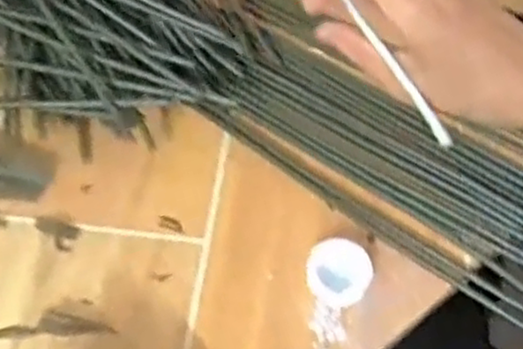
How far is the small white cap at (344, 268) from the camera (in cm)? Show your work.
Edge pixels: (339, 237), (339, 308)
True size ≈ 3.8 cm
Size in pixels = 308 − 237 = 71 px
Focal length ≈ 700 px
Distance from the camera = focal length × true size / size in pixels = 700 × 3.8 / 71 = 37.5 cm
